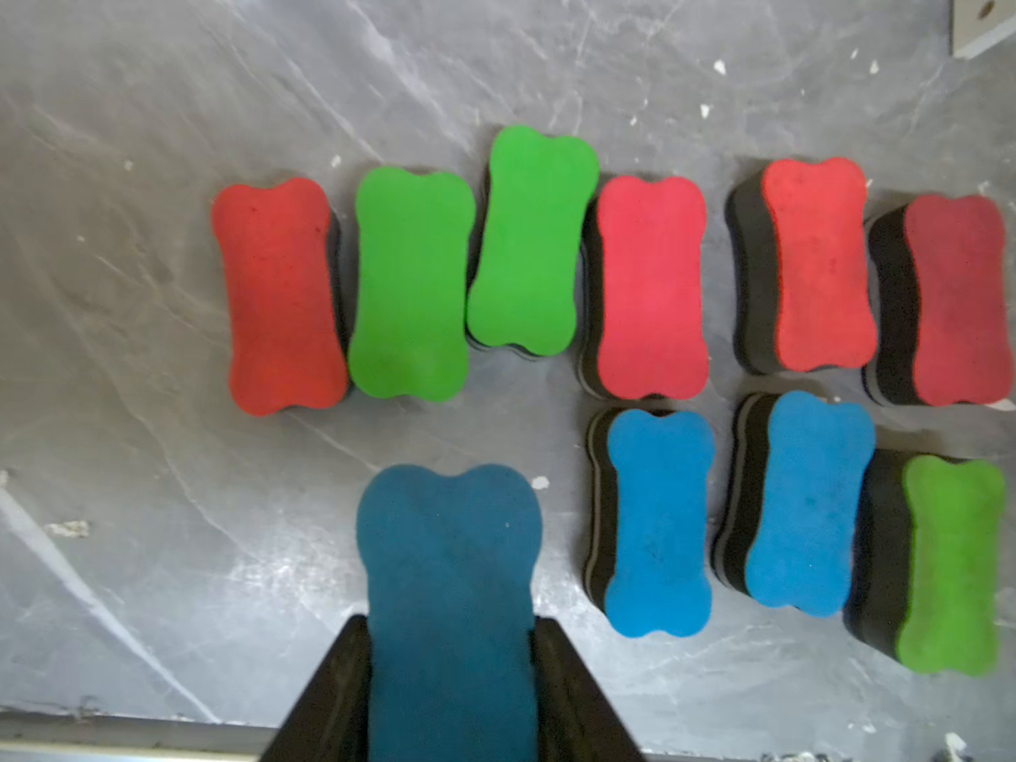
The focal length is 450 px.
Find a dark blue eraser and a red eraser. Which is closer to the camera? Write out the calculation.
Dark blue eraser: pixel (449, 541), depth: about 9.4 cm
Red eraser: pixel (280, 298), depth: about 14.5 cm
Compare the depths: 9.4 < 14.5
Closer: dark blue eraser
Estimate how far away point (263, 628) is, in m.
0.16
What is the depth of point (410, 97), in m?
0.17
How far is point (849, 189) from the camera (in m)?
0.16
